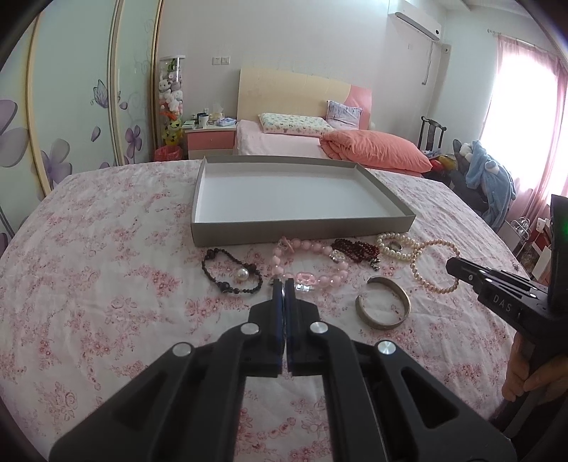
When you look at this photo, can you tell me which of the two, the spot at pixel [393, 235] or the spot at pixel [257, 134], is positioned farther away from the camera that took it?
=> spot at pixel [257, 134]
Say the depth of the spot at pixel [255, 416]. Measure in feet. Digits only.
=> 0.4
I need to know if the spot at pixel [338, 103] is closer than 4ft to the camera. Answer yes or no.
=> no
Can you tell how far the spot at pixel [169, 144] is from the camera, in feet? Digits only.
=> 5.9
What distance separates the spot at pixel [215, 124] from the spot at pixel [257, 134], in feet? Digits only.
=> 1.5
how far away is the spot at pixel [443, 270] from the spot at pixel [393, 235]
Measure in feet. Digits only.
=> 0.3
The spot at pixel [215, 124] — depth, in feet? Digits only.
=> 5.8
Could you work out the distance between the spot at pixel [338, 103] and the spot at pixel [169, 144], in feet? Digits only.
=> 5.8
